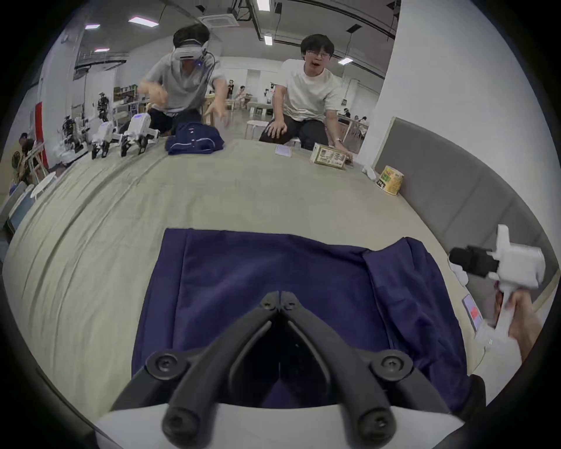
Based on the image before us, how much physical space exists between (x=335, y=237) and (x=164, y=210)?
0.385 meters

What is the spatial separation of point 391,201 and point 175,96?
1.306 m

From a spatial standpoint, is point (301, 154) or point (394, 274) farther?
point (301, 154)

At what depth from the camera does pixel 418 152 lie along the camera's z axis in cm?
57.1

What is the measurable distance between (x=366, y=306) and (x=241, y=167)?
51.8 centimetres

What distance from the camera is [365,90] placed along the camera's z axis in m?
6.160

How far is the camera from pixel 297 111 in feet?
3.281

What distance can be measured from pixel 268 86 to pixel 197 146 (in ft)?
28.329

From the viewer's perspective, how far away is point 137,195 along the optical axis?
1.053 feet

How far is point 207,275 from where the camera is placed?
0.230m

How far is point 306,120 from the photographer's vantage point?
3.466 feet

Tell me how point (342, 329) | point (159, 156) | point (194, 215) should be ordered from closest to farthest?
point (342, 329) → point (194, 215) → point (159, 156)

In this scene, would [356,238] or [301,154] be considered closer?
[356,238]

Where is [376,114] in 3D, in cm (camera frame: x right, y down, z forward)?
(79.5, -91.7, 103.2)

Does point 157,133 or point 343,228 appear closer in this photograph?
point 343,228

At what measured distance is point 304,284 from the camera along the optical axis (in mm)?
252

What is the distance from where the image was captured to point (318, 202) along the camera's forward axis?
17.87 inches

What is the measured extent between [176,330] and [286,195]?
387mm

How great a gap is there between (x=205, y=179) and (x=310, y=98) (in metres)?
0.973

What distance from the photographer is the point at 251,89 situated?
6.410 metres

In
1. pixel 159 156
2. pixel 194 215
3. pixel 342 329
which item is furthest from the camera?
pixel 159 156

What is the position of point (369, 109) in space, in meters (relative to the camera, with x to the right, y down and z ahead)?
(4.836, -6.291, 6.764)

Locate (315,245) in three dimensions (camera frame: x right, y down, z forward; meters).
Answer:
(0.064, 0.038, 0.304)
